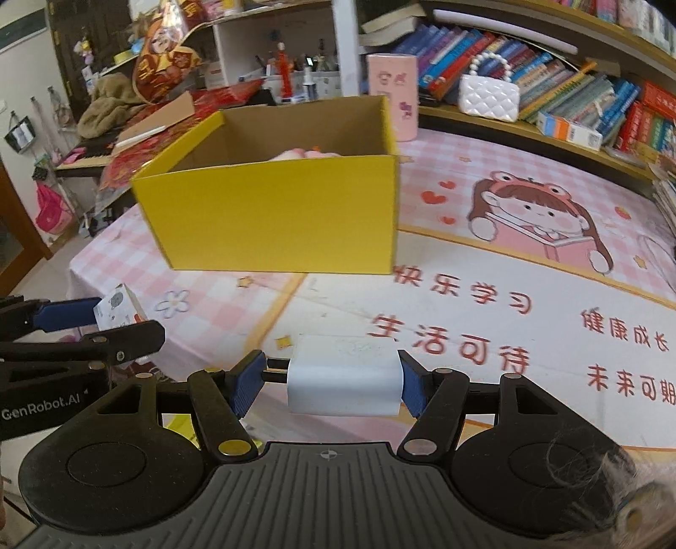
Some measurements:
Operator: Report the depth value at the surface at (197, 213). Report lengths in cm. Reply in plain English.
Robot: The camera is separated from the surface at (197, 213) by 26.0 centimetres.
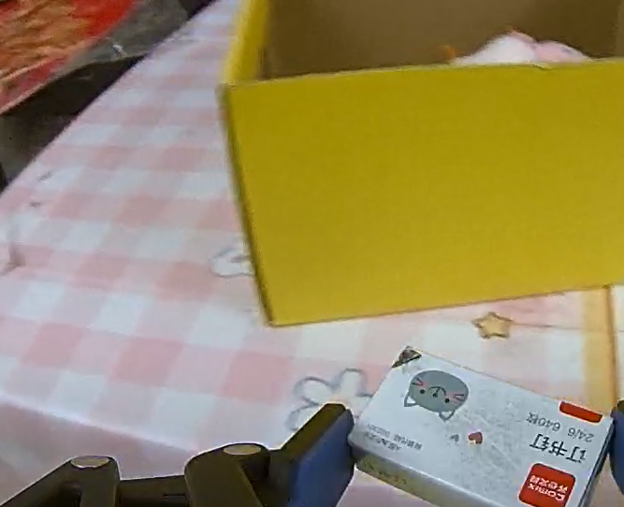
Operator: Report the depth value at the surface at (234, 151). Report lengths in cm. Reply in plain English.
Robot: The camera is separated from the surface at (234, 151) by 24.9 centimetres.
